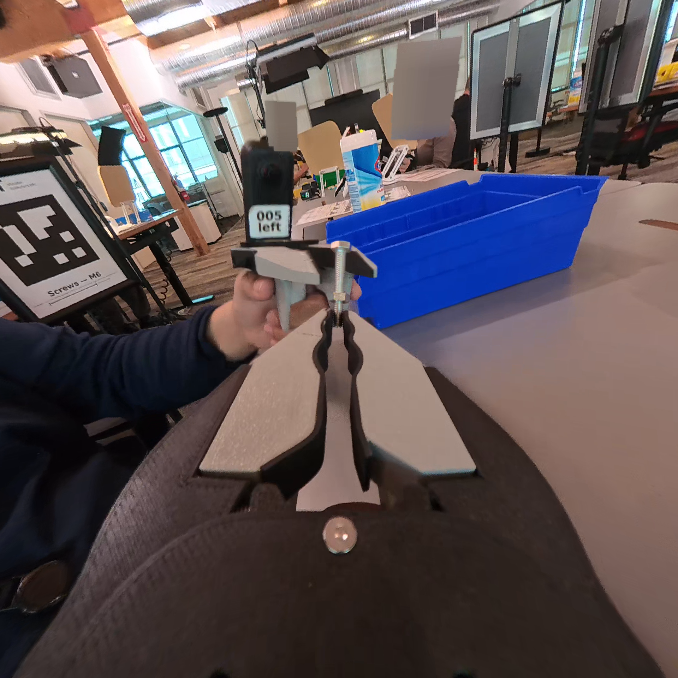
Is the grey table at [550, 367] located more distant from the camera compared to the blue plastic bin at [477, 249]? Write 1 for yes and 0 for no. 0
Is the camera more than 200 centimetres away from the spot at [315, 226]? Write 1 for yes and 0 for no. 0
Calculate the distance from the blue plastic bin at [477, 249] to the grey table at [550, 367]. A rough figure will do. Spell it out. fifteen centimetres
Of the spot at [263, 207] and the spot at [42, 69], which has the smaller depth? the spot at [263, 207]
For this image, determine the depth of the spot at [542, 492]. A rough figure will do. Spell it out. six centimetres
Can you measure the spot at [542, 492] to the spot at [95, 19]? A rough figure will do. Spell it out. five hundred seventy-seven centimetres
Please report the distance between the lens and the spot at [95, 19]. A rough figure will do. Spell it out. three hundred thirty-three centimetres
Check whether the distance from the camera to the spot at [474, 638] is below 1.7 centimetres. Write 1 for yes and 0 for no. 0
